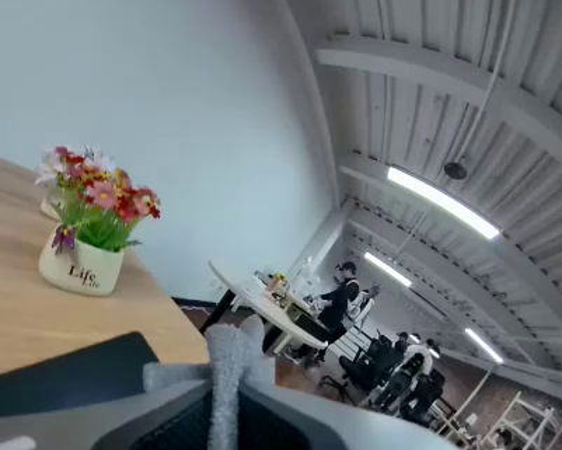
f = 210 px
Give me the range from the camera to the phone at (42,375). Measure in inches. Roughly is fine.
About 2 inches.
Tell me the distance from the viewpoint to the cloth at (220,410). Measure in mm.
Estimated at 68 millimetres.
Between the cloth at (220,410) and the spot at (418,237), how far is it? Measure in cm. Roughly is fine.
It comes to 462 centimetres.
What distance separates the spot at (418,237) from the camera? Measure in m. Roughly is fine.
3.88 metres or so.
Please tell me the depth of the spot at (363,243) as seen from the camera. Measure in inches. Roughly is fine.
About 212 inches from the camera.
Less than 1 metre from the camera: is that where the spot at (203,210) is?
No.
